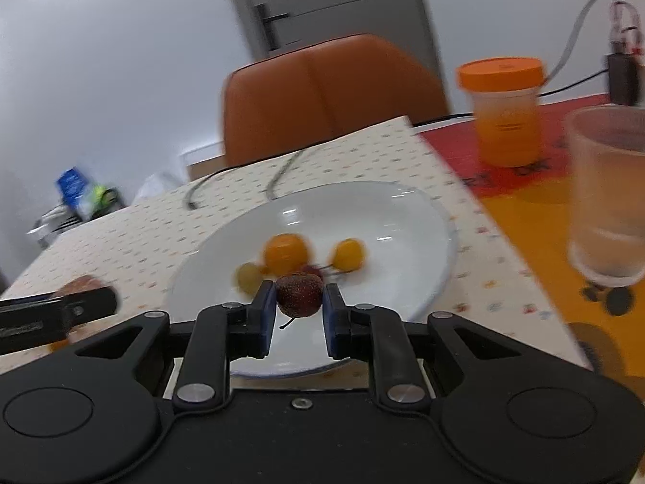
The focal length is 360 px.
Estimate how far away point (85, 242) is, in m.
0.527
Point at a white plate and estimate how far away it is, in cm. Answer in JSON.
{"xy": [412, 219], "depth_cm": 26.1}
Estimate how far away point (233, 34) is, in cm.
157.0
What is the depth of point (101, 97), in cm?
167.7
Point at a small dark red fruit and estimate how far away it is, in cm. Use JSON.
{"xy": [299, 294], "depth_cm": 12.6}
